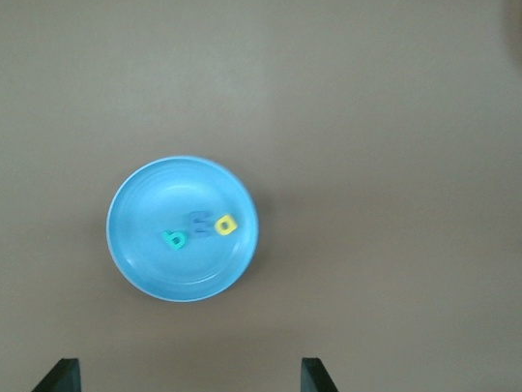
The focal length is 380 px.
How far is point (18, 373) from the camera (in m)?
0.554
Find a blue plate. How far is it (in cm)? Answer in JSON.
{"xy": [181, 226], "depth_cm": 51.2}
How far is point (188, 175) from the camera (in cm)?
49.7
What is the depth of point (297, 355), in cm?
57.2
